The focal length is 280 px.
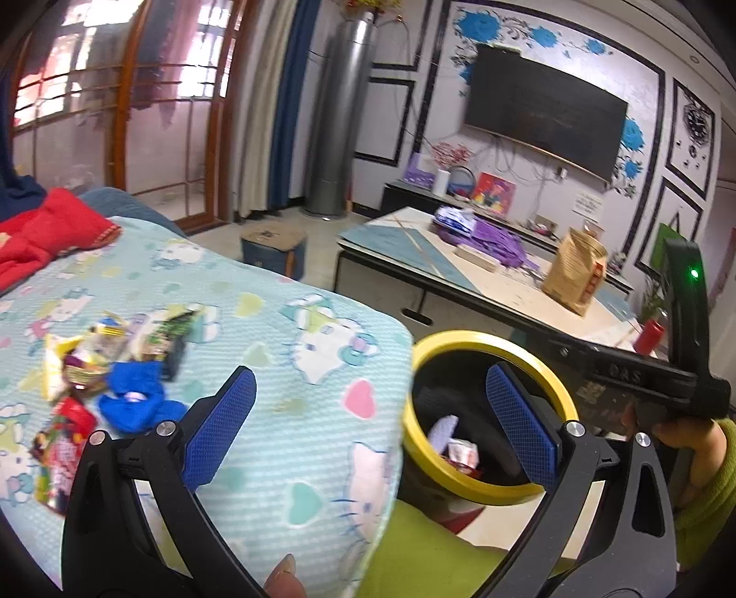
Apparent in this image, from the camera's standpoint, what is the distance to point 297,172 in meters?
2.281

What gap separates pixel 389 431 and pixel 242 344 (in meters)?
0.154

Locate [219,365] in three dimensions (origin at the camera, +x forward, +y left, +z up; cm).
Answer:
(21.7, 12.8, -6.3)

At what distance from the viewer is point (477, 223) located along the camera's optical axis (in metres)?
1.142

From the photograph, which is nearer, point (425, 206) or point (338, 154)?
point (425, 206)

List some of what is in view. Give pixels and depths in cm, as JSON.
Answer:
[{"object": "patterned blanket", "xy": [295, 415], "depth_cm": 19.0}]

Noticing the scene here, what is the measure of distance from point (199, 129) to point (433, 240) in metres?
1.764

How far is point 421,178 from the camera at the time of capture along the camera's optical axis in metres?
2.093

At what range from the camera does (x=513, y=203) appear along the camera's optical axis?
190.3 cm

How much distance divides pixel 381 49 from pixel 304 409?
2756 mm

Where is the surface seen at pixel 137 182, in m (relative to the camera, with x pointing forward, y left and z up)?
(1.258, 1.462, 0.703)

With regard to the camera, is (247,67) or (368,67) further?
(368,67)

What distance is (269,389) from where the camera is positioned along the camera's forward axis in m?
0.211

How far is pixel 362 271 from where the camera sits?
2.924 feet

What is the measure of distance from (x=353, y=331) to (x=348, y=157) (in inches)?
87.47

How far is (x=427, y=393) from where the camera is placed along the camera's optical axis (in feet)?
1.488

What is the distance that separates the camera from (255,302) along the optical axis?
0.296m

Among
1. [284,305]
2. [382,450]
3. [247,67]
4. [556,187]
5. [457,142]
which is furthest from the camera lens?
[457,142]
